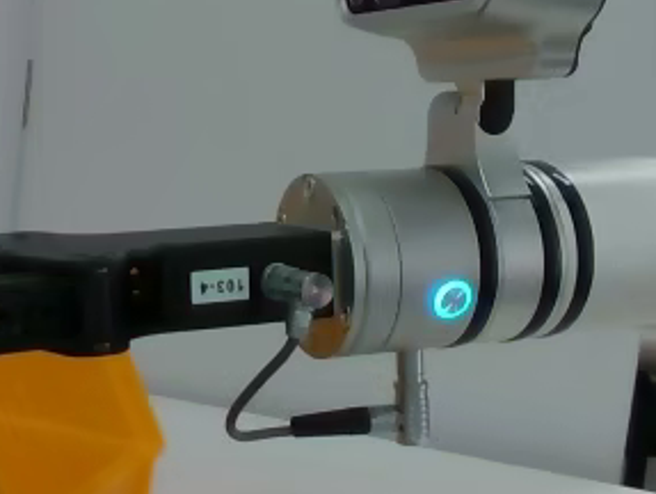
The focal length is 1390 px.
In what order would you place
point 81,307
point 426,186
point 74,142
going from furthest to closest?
point 74,142, point 426,186, point 81,307

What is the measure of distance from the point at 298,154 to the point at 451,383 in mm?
169

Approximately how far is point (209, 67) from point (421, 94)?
0.136m

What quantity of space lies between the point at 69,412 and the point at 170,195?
32.9 centimetres

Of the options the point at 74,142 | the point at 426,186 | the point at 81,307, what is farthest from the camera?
the point at 74,142

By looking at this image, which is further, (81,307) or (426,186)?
(426,186)

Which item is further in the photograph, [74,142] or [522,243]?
[74,142]

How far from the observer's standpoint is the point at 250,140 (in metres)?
0.872

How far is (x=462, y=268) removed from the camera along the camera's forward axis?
0.465 m

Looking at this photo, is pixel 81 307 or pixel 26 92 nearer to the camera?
pixel 81 307

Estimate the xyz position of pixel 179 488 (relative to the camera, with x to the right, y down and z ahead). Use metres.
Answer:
(-0.076, 0.124, 0.716)

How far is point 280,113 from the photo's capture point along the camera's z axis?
0.866 meters

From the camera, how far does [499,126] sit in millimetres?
480

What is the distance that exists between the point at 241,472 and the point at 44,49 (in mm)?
318

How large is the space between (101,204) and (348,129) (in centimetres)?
17.1

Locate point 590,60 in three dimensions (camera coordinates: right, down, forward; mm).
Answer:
(152, -109, 825)

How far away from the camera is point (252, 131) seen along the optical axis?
871 mm

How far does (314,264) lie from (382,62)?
418 millimetres

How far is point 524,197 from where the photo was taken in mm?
481

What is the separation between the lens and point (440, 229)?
0.464 metres

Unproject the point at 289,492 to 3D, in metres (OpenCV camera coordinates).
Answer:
(-0.021, 0.129, 0.735)

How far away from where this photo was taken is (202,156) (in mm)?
881

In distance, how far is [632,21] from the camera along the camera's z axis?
81.8 centimetres
